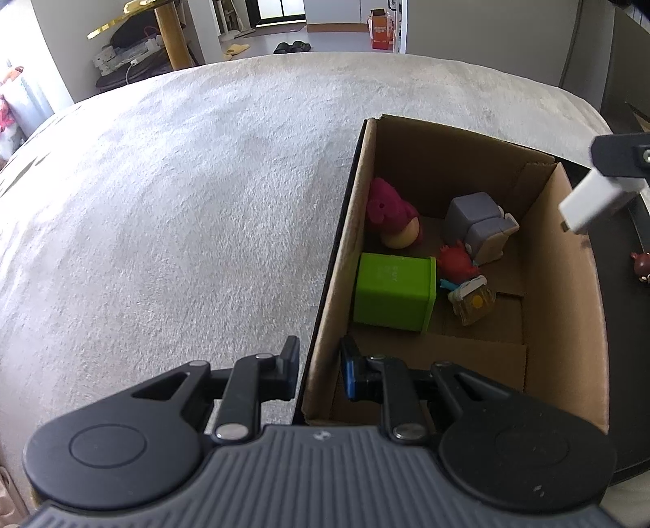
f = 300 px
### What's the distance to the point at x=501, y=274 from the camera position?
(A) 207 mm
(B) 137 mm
(A) 207 mm

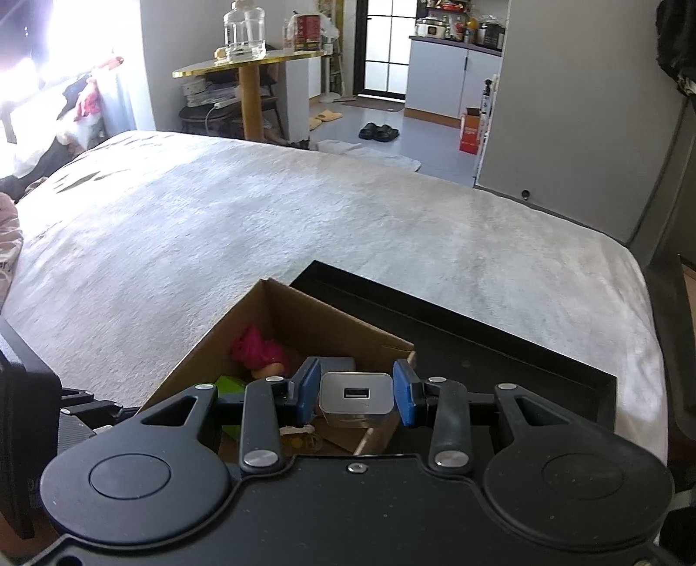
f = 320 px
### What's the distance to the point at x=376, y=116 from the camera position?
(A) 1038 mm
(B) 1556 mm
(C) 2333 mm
(C) 2333 mm

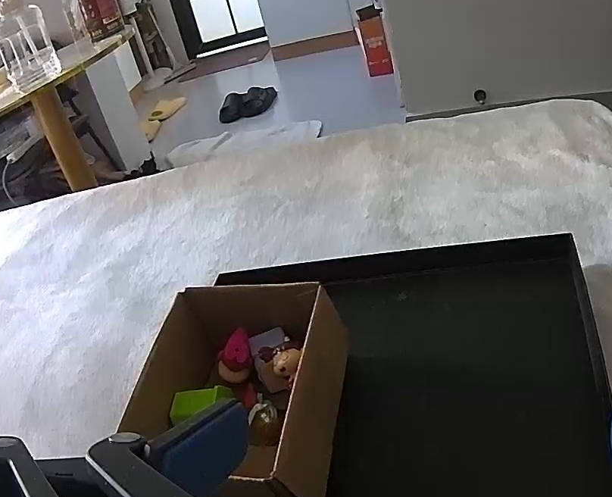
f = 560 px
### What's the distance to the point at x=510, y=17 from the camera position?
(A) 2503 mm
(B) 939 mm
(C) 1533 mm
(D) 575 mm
(C) 1533 mm

